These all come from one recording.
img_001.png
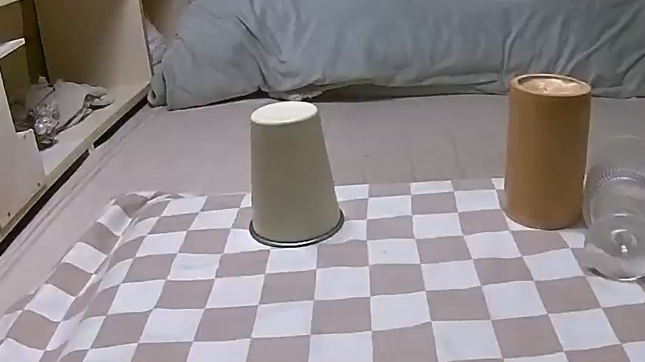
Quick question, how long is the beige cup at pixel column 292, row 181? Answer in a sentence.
Judging from the image, the beige cup at pixel column 292, row 181 is about 12.3 cm long.

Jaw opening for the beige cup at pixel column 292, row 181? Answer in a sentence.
The true width of the beige cup at pixel column 292, row 181 is 6.8 cm.

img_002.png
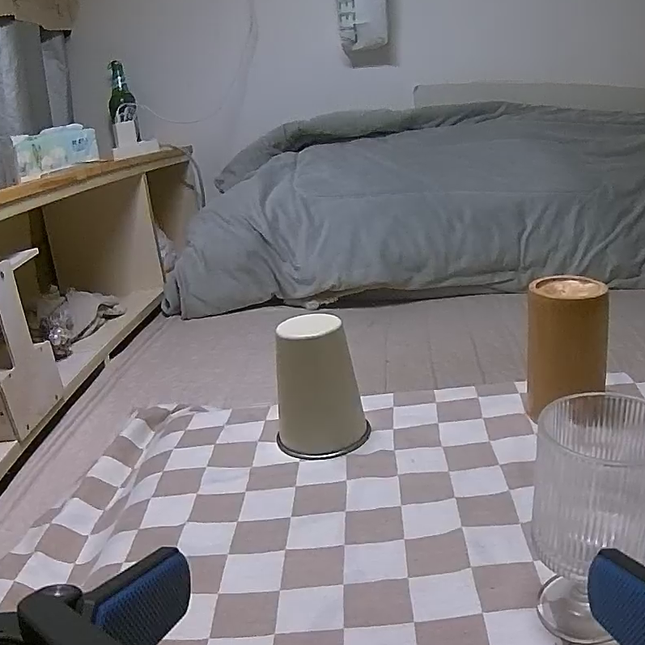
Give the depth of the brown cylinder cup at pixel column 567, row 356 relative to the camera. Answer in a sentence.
The distance between the camera and the brown cylinder cup at pixel column 567, row 356 comes out to 48.4 cm.

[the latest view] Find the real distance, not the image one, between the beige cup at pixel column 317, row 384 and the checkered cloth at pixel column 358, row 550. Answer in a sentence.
Taking depth into account, the beige cup at pixel column 317, row 384 and the checkered cloth at pixel column 358, row 550 are 15.4 cm apart.

